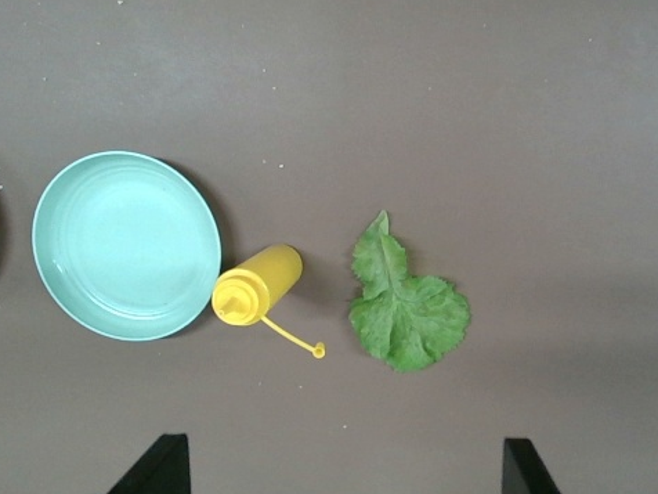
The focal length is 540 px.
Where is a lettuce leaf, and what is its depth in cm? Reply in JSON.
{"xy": [408, 318], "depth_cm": 56.3}
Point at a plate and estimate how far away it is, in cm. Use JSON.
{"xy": [126, 238], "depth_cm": 56.6}
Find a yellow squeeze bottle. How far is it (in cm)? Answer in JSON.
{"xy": [255, 284], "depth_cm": 42.6}
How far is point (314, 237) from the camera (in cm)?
56.1
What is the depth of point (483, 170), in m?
0.539
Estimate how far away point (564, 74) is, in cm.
51.7
